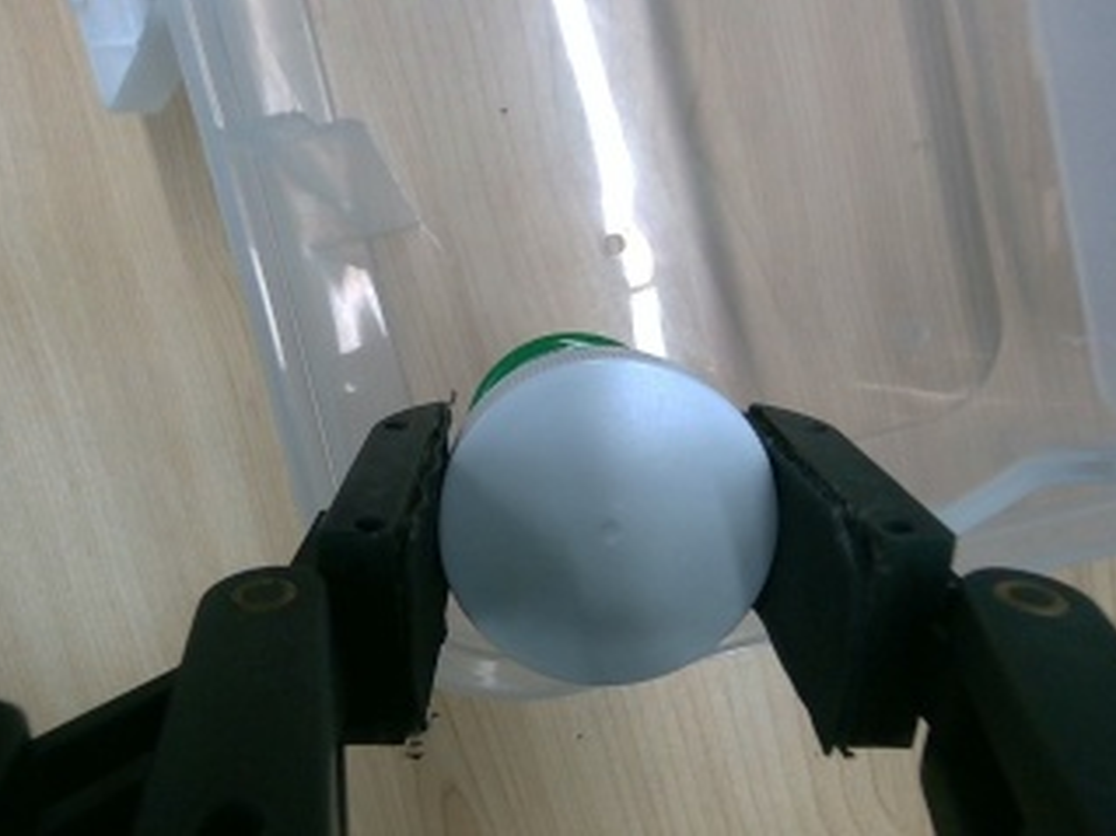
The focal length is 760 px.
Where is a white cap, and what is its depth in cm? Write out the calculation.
Location: (610, 508)
Edge pixels: (460, 445), (757, 594)
Size in pixels = sqrt((757 - 460)**2 + (594 - 445)**2) = 332 px
True size ~ 3.7 cm
Depth = focal length * true size / size in pixels = 760 * 3.7 / 332 = 8.5 cm
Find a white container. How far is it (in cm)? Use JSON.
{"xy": [904, 208], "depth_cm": 22.1}
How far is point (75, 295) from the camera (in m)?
0.216
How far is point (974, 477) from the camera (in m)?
0.229
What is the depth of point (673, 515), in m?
0.084
